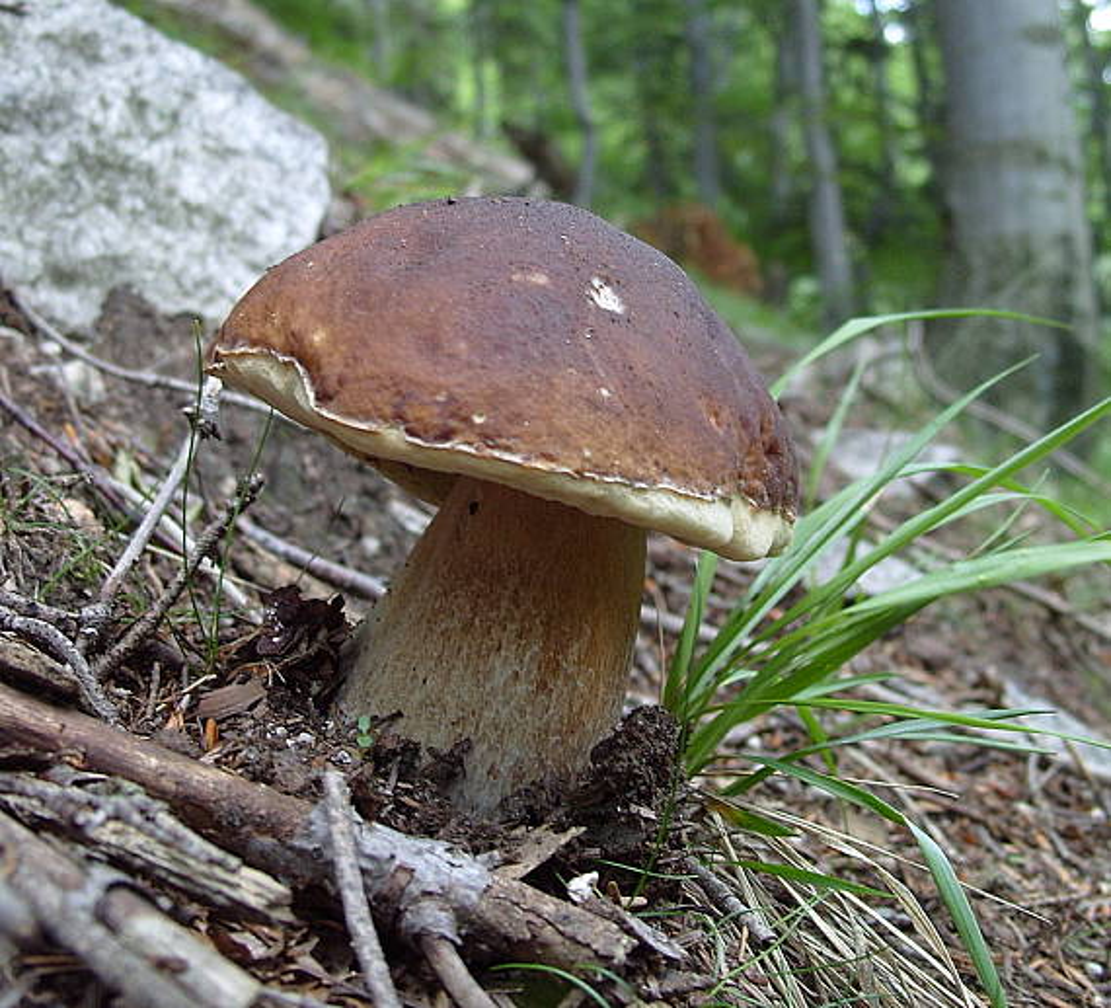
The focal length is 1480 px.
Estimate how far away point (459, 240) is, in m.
0.283
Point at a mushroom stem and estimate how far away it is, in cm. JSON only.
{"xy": [503, 636], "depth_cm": 30.2}
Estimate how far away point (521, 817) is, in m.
0.295
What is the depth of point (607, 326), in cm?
27.5
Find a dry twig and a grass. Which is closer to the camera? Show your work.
Dry twig: pixel (123, 371), depth ≈ 39.7 cm
Grass: pixel (839, 628), depth ≈ 31.8 cm
Depths: 31.8 < 39.7
Answer: grass
